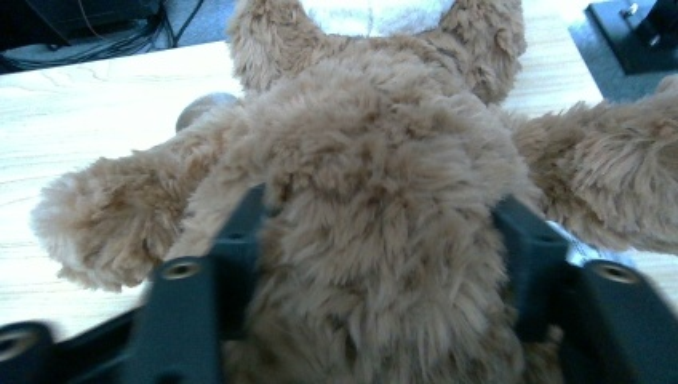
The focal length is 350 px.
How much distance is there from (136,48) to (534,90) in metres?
1.572

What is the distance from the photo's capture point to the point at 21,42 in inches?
47.09

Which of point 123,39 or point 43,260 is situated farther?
point 123,39

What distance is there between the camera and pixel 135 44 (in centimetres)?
138.8

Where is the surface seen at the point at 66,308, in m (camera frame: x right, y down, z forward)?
(-0.152, 0.065, 0.193)

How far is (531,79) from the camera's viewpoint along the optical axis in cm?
21.8

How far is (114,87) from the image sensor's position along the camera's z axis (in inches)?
11.21

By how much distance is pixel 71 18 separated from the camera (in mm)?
1215

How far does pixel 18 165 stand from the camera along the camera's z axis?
25.8 cm

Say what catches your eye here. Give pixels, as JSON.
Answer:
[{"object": "teddy bear", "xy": [376, 208]}]

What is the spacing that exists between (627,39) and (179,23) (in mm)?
1590

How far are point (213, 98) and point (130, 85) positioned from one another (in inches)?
3.29

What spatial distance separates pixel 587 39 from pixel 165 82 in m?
1.226

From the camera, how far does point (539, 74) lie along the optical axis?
0.719 ft

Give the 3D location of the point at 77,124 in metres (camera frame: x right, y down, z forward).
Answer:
(-0.204, -0.053, 0.270)

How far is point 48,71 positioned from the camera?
31.3 cm

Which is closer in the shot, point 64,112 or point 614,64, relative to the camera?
point 64,112

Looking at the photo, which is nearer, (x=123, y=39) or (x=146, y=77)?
(x=146, y=77)
